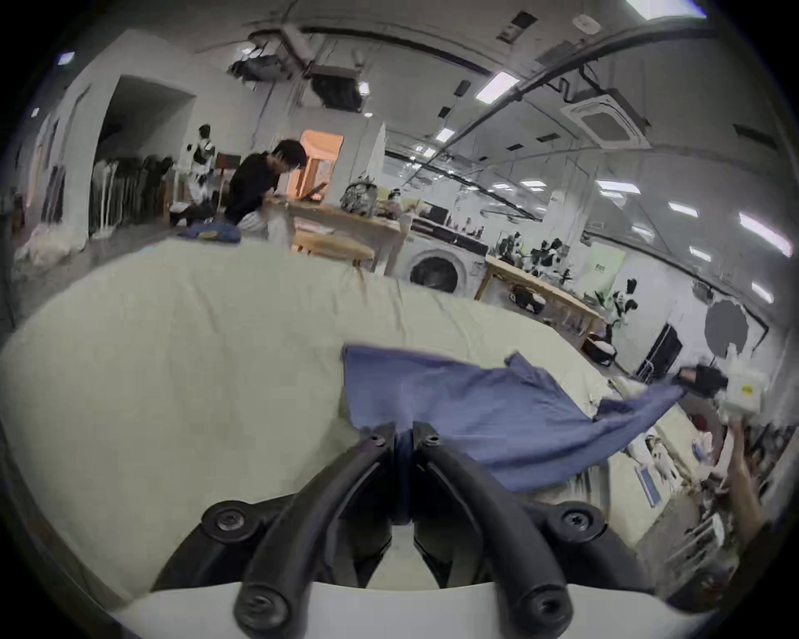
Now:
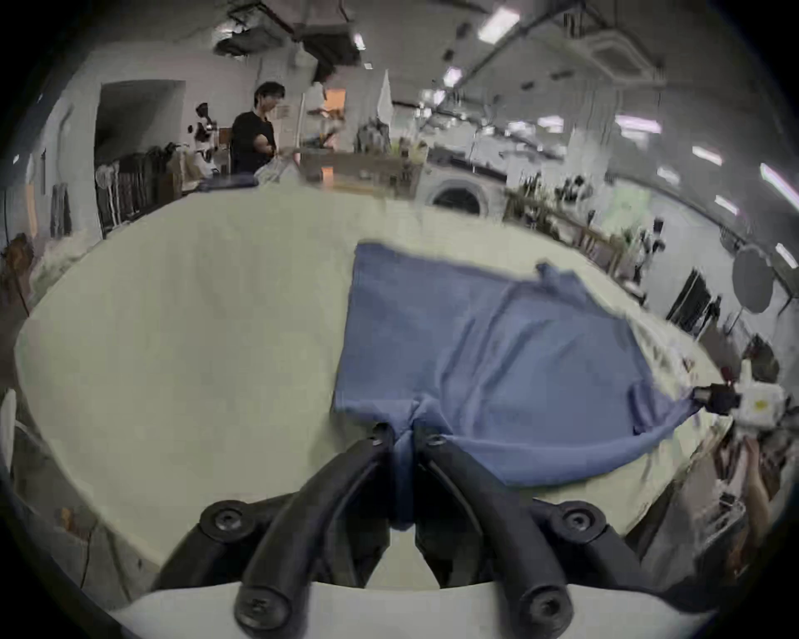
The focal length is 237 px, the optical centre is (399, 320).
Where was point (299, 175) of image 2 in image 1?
[286, 227]
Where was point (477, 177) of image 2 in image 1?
[458, 248]
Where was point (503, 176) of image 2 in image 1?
[483, 247]
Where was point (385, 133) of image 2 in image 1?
[373, 194]
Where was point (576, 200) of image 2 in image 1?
[552, 261]
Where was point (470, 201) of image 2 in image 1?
[449, 268]
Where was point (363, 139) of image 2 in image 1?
[351, 198]
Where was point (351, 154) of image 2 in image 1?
[337, 211]
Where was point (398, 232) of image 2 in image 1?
[377, 328]
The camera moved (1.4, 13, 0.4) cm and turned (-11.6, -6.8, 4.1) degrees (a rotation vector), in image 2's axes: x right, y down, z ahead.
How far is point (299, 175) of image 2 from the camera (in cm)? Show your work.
Match in image 1: (286, 227)
Lens distortion: too large to triangulate
Estimated depth ~ 135.3 cm
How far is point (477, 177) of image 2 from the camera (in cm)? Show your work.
Match in image 1: (458, 248)
Lens distortion: too large to triangulate
Estimated depth ~ 133.7 cm
